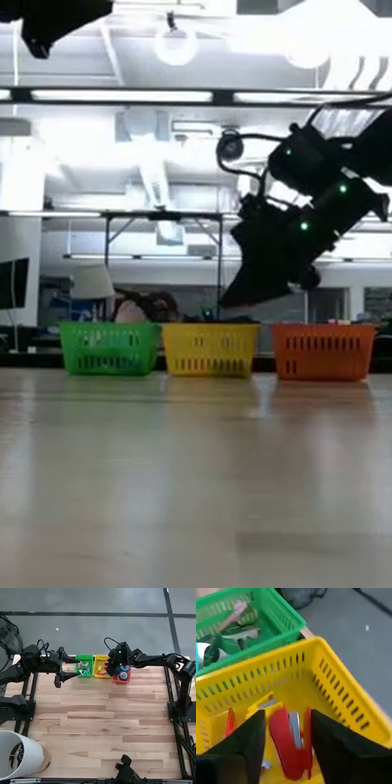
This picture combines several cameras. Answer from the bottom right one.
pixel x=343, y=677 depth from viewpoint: 0.164 m
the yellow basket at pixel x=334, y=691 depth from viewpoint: 0.179 m
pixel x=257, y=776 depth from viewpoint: 0.079 m
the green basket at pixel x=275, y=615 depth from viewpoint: 0.231 m
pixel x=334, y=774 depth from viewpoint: 0.075 m
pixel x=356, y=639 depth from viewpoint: 1.429 m
